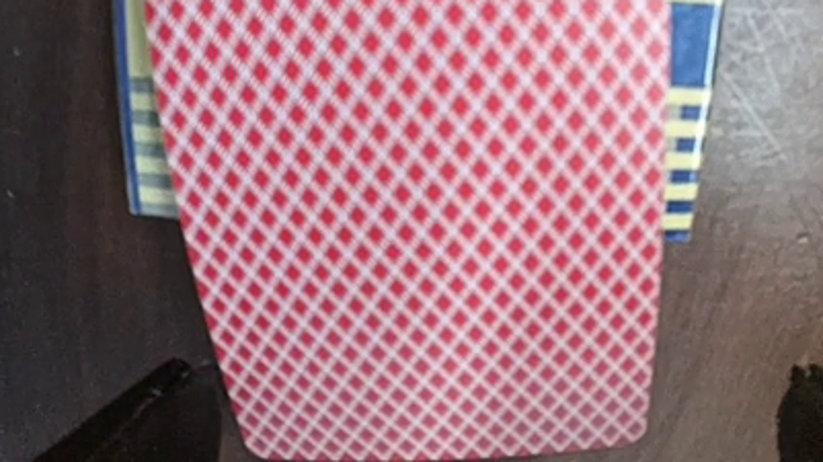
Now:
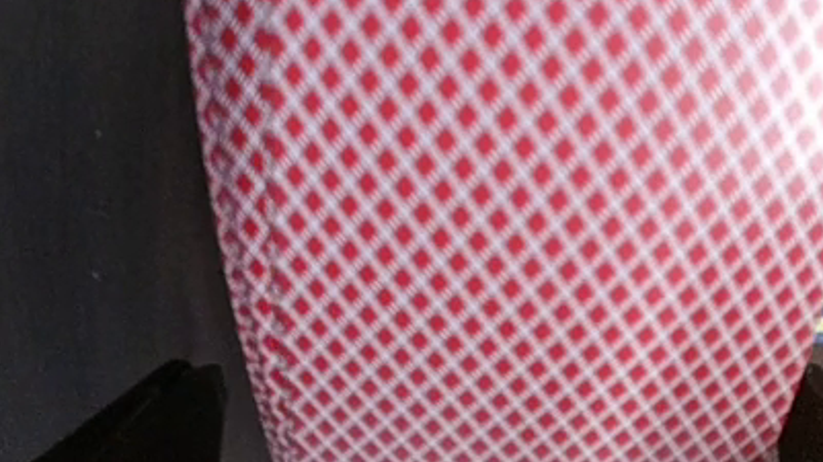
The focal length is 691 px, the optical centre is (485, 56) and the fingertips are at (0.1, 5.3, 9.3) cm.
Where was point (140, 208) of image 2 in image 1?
[52, 123]
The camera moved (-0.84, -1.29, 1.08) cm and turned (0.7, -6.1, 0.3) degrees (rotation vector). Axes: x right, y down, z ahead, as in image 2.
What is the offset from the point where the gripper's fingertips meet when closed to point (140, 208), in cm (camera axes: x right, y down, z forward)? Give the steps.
Same point in image 1: (52, 123)
Lens distortion: too large to triangulate
Depth by eye: about 11.4 cm
Right of the camera: about -6.3 cm
Down from the camera: about 2.8 cm
Offset = (right, down, depth) - fingertips = (-6.3, 2.8, 11.4) - (0.1, 5.3, 9.3) = (-6.4, -2.5, 2.1) cm
Would closing now pinch that exact spot? no
